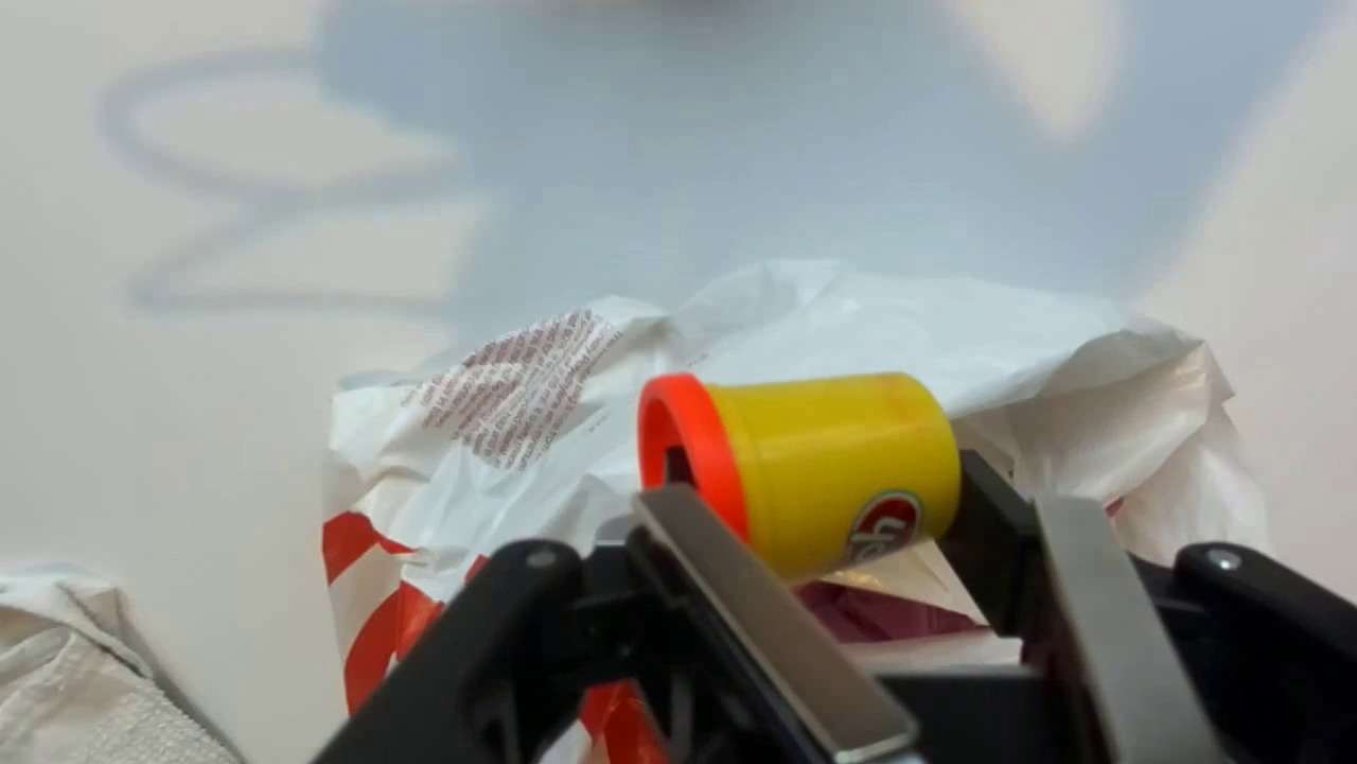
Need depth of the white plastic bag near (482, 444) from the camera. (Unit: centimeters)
31.4
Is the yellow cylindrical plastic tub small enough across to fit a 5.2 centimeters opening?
Yes
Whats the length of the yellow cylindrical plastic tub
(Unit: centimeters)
7.1
